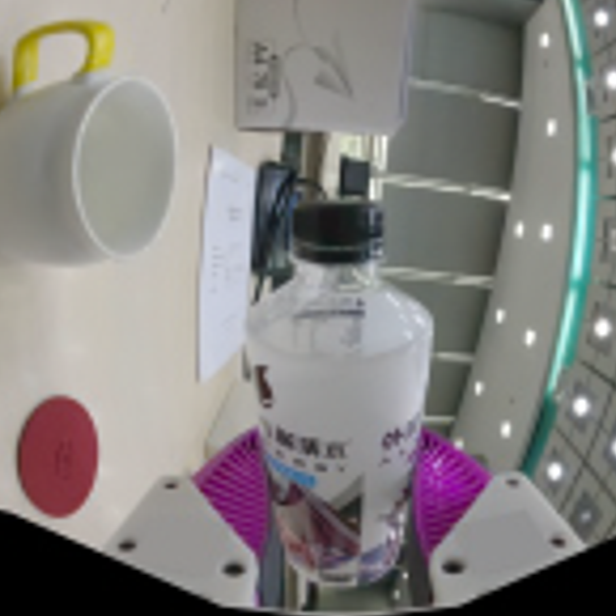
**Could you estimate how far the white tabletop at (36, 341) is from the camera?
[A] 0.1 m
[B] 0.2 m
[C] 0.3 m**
B

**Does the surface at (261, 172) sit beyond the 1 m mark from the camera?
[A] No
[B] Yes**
A

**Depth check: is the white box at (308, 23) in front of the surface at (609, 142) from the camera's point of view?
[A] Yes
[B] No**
A

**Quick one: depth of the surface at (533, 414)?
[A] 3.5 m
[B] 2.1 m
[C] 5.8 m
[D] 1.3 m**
A

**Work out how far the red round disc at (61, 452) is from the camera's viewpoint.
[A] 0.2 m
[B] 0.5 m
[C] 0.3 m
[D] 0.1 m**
A

